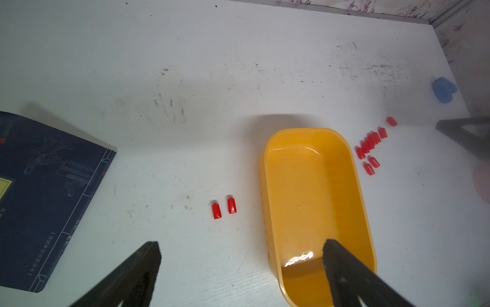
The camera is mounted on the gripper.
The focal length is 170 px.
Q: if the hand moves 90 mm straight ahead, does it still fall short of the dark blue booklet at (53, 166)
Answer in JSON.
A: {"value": true}
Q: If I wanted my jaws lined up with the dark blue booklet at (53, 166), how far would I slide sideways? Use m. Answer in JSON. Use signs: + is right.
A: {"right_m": -0.264}
